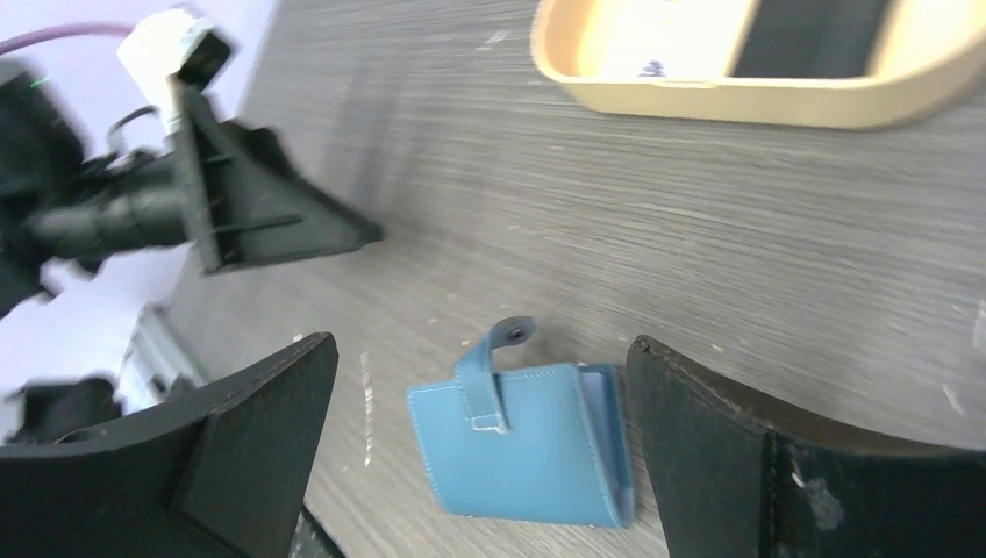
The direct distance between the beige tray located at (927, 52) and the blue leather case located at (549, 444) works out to 22 centimetres.
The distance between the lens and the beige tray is 19 centimetres.
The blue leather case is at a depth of 23 centimetres.
